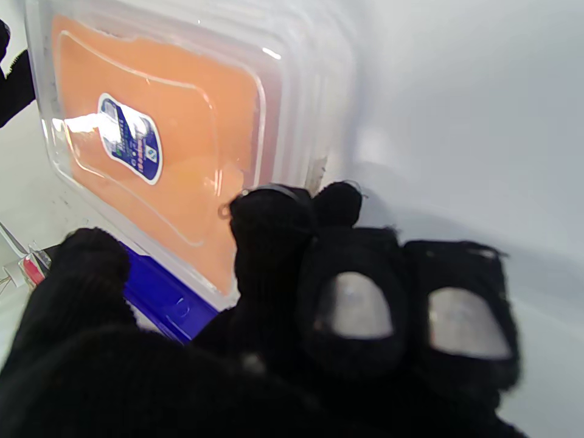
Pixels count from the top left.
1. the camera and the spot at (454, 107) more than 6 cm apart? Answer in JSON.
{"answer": true}
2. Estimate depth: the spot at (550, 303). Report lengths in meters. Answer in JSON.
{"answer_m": 0.111}
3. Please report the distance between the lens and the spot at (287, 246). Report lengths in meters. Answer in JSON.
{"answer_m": 0.076}
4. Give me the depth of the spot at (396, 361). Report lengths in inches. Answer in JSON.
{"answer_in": 2.5}
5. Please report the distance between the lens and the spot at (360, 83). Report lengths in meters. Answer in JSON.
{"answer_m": 0.116}
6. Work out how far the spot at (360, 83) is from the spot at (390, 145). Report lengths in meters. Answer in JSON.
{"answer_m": 0.024}
